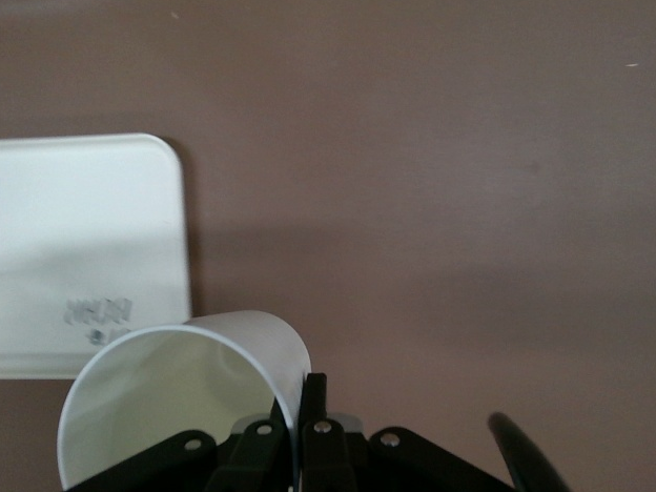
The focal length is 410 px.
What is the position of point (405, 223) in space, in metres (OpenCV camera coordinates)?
(0.067, -0.020, 0.352)

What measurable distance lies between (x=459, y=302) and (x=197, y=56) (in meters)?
0.313

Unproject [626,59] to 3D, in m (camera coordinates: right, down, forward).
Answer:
(0.242, -0.151, 0.326)

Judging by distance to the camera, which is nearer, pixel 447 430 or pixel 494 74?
pixel 494 74

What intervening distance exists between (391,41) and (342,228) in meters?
0.162

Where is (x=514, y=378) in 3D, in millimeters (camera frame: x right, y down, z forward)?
(165, 118, 358)

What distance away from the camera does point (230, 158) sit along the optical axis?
1.174 feet

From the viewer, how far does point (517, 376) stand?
0.357 metres

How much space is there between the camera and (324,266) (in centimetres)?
36.1

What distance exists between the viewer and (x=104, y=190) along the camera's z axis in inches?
14.39

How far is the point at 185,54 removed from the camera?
1.154 feet

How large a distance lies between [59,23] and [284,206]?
25.6 centimetres

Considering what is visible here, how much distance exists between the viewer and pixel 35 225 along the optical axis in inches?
14.77

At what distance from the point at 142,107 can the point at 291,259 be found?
0.618 ft

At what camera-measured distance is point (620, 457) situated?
0.357m

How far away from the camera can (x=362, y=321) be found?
36.3 cm

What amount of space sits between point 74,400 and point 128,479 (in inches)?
1.58

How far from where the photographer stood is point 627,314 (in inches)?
13.56

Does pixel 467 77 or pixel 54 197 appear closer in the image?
pixel 467 77

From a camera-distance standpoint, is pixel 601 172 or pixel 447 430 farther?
pixel 447 430

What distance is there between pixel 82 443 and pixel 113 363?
0.082 feet
